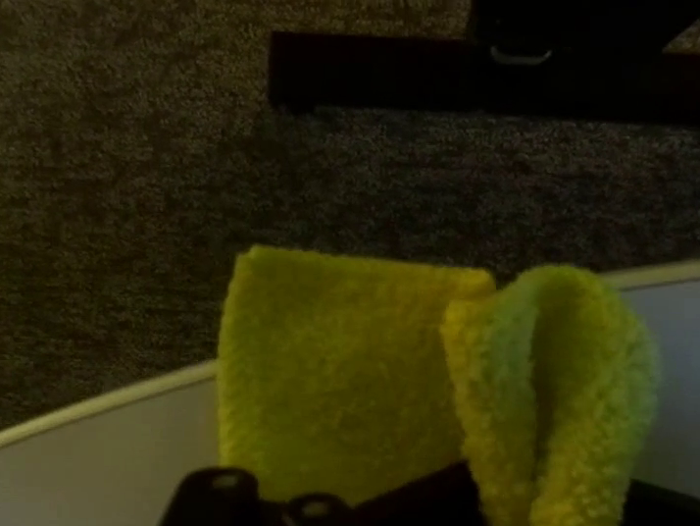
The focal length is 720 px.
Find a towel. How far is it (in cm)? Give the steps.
Position in the image: (403, 369)
Opposite edges: (218, 422), (638, 449)
Span in the image = sqrt((638 - 218)^2 + (449 - 422)^2) = 421 px
Physical span ≈ 8.2 cm
Depth = focal length * physical span / span in the image = 720 * 8.2 / 421 = 14.0 cm
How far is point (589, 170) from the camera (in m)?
0.882
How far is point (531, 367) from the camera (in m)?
0.132
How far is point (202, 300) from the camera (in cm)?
97.0
